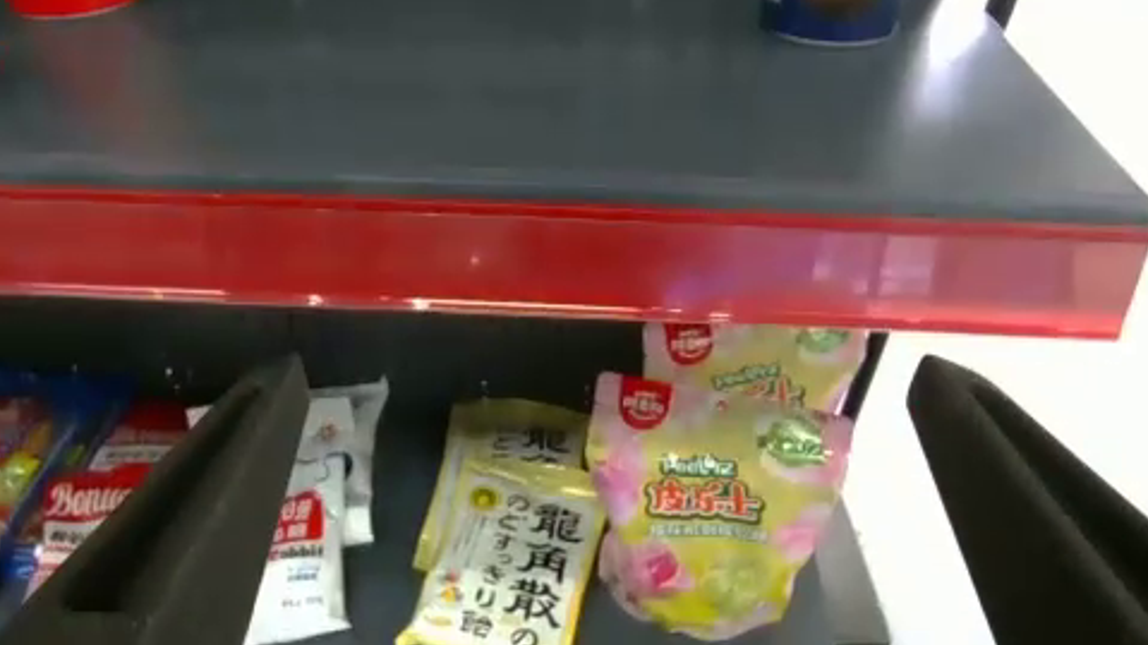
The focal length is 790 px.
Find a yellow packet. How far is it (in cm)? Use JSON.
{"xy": [502, 598], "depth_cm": 61.5}
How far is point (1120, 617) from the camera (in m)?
0.078
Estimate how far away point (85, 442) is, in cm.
73.5
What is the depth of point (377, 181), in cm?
27.8
